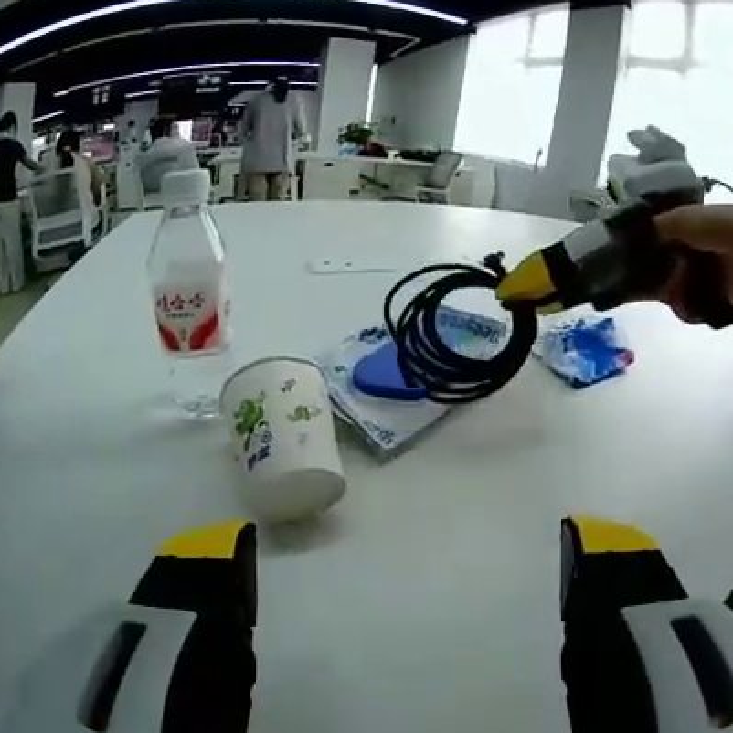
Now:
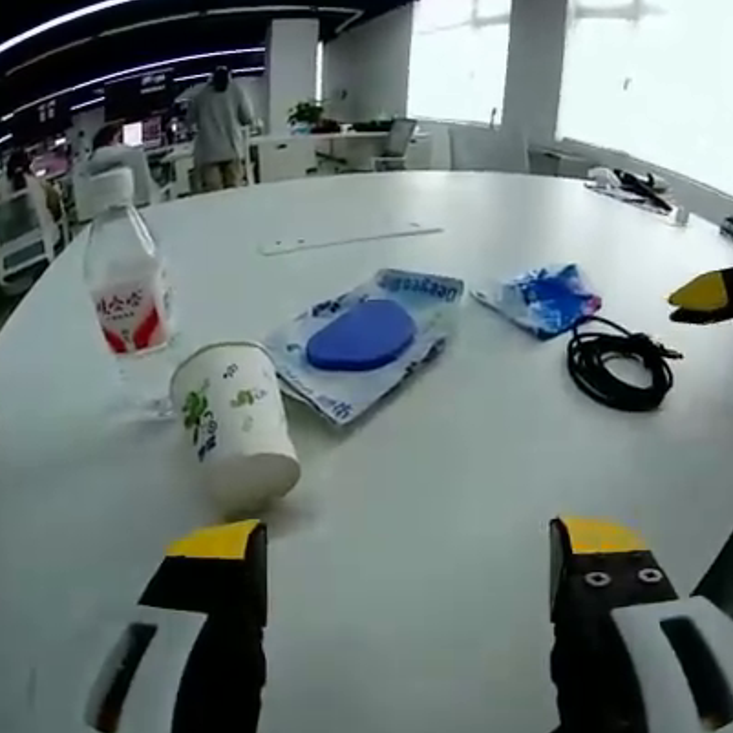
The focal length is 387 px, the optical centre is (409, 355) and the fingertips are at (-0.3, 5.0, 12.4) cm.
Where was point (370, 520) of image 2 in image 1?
[406, 543]
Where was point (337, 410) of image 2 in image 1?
[381, 435]
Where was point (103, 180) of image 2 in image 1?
[182, 177]
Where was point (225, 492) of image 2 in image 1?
[270, 502]
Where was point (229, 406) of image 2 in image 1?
[286, 420]
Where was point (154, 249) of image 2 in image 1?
[222, 254]
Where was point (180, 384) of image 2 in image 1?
[233, 391]
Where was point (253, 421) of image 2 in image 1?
[308, 437]
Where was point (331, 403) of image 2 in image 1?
[376, 428]
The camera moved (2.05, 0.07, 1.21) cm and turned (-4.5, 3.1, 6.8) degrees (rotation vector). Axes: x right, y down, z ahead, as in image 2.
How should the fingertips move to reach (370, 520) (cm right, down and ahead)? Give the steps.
In image 1: (406, 543)
Lens distortion: too large to triangulate
Depth by eye ≈ 20.0 cm
Right of the camera ≈ -2.2 cm
Down from the camera ≈ 9.1 cm
Offset = (right, down, depth) - fingertips = (-2.2, 9.1, 20.0) - (-0.3, 5.0, 12.4) = (-1.9, 4.1, 7.6) cm
Between the fingers? no
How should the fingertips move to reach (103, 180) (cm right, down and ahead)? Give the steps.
In image 1: (182, 177)
Lens distortion: too large to triangulate
Depth by eye ≈ 15.1 cm
Right of the camera ≈ -17.5 cm
Down from the camera ≈ -10.0 cm
Offset = (right, down, depth) - fingertips = (-17.5, -10.0, 15.1) - (-0.3, 5.0, 12.4) = (-17.2, -15.0, 2.7) cm
Between the fingers? no
